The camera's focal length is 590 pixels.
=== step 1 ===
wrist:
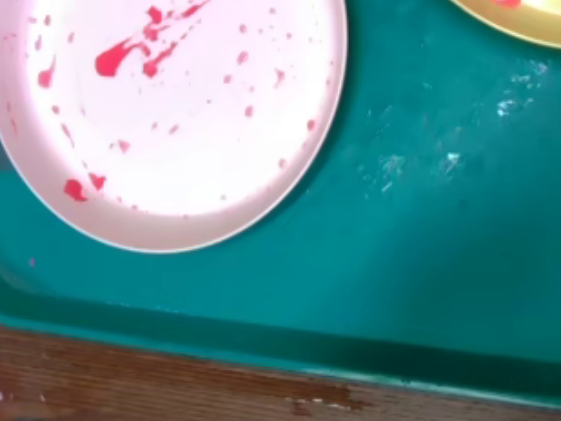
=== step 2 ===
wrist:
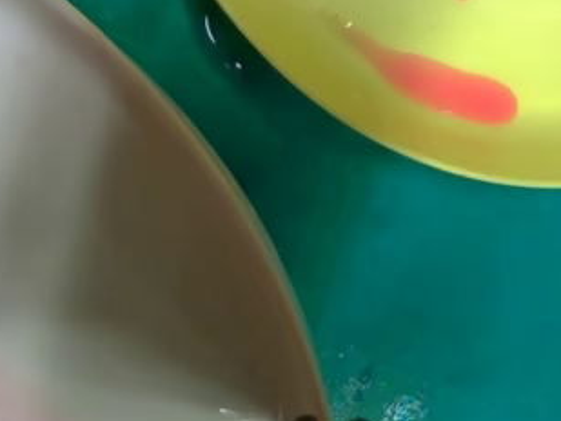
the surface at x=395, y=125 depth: 5.0 inches.
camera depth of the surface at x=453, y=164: 4.9 inches.
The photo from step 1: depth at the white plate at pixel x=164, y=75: 11.6 inches.
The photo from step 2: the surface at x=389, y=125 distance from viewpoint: 5.0 inches.
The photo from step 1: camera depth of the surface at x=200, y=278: 11.7 inches.
